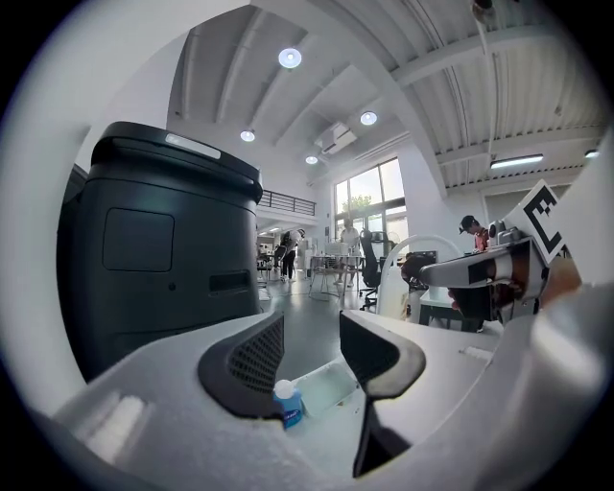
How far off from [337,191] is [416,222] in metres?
3.795

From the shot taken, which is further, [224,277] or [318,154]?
[318,154]

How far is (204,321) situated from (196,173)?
1.179 feet

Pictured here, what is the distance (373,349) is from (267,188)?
624.7 centimetres

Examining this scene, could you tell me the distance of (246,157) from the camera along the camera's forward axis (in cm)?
484.9

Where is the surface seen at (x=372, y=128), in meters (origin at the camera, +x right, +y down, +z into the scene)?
(2.268, -4.073, 4.070)

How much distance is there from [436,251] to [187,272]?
4.801 metres

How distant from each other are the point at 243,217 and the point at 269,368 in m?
0.409

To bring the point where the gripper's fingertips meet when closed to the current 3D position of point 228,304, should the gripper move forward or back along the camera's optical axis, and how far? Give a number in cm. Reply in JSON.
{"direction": "forward", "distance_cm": 23.0}

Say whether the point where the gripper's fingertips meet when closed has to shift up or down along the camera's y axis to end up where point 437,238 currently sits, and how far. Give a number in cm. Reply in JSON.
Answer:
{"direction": "up", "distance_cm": 6.4}

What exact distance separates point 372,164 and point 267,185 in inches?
167.63

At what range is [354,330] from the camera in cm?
7.3

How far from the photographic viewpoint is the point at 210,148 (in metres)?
0.252

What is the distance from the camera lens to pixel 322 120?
4.272m

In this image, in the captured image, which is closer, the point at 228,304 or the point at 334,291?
the point at 228,304

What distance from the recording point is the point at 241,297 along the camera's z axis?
1.234 ft

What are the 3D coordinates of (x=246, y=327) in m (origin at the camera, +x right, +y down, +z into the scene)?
(-0.035, 0.047, 0.070)

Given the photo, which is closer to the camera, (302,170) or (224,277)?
(224,277)

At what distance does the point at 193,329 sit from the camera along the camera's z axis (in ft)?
0.837

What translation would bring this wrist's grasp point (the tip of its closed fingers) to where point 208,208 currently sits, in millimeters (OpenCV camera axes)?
(-257, -139, 204)

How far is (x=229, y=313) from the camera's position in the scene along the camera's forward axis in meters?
0.339

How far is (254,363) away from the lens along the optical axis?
6.2 centimetres

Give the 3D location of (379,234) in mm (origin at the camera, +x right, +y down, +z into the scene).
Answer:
(1173, -140, 2252)

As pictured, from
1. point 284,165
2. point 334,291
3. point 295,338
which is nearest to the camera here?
point 295,338

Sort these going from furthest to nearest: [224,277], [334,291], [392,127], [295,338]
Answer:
[392,127], [334,291], [295,338], [224,277]

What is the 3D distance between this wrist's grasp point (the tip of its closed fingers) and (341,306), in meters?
2.397

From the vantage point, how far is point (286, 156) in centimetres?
581.4
